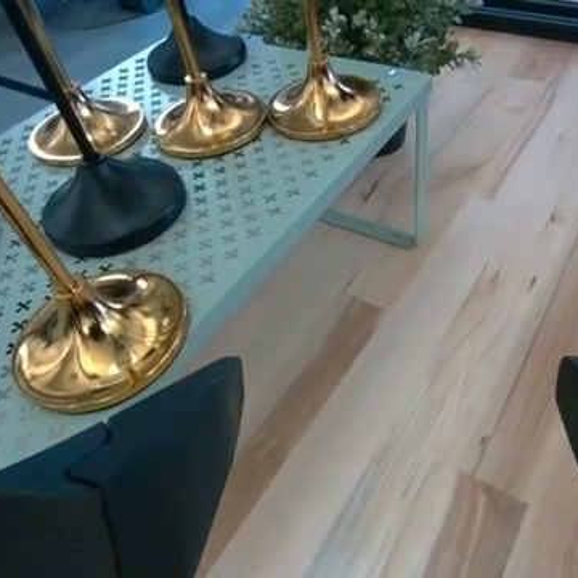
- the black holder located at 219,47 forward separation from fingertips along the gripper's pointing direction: 12.0 in
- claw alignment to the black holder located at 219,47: left: 4.2 in, up: 3.7 in
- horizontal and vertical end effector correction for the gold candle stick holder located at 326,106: left: 1.1 in, up: 2.2 in
